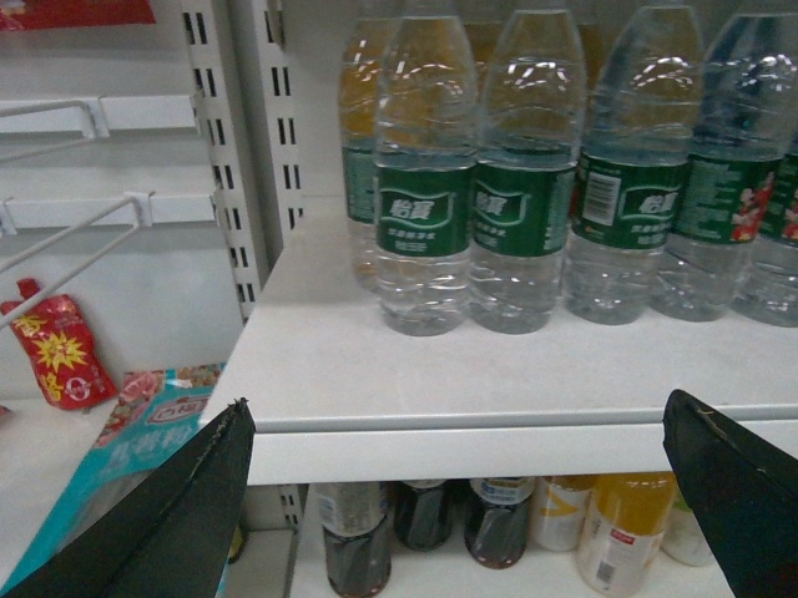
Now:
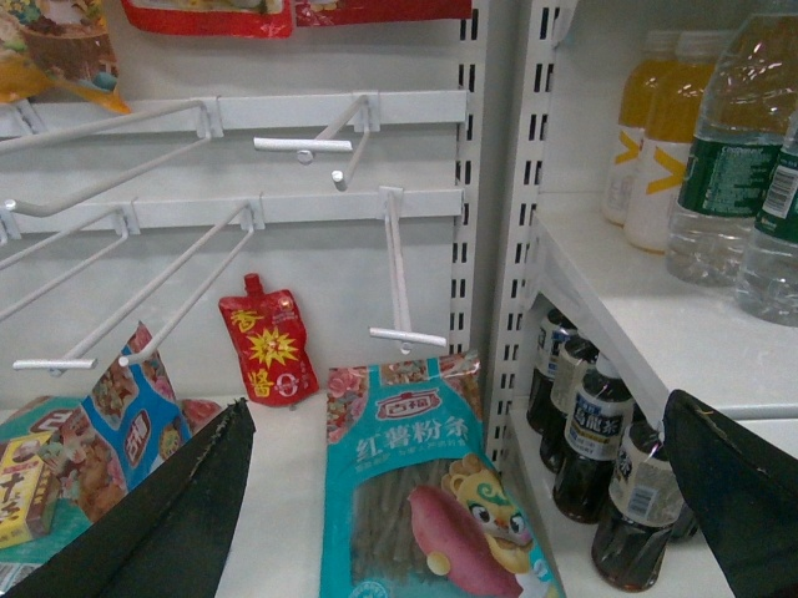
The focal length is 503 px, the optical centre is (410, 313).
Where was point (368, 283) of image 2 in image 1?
[149, 288]
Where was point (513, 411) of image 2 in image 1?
hidden
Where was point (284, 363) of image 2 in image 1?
[73, 367]
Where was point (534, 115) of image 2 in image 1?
[280, 119]
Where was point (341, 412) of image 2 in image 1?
[123, 417]
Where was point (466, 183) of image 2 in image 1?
[230, 188]
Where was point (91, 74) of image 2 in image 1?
out of view
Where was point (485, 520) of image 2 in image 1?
hidden
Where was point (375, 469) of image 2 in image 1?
[113, 474]
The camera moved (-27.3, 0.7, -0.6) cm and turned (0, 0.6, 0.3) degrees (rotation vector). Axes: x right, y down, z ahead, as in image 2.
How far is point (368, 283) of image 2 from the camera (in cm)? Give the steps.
Same point in image 1: (149, 288)
Lens distortion: small
With the camera's turn undone = (149, 288) rotated by (0, -0.6, -0.3) degrees = (142, 289)
Shift in x = 142 - 368 = -226 px
Pixels from centre = 142 - 410 = -268 px
Depth = (focal length * move right - pixels from centre * move ahead) / shift = (503 * (-27.3) - (-268) * (-0.6)) / (-226) = (-13731.9 - 160.8) / (-226) = -13892.7 / (-226) = 61.5 cm
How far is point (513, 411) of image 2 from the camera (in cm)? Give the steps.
Same point in image 1: hidden, so can't triangulate
Depth by eye ≈ 73.1 cm
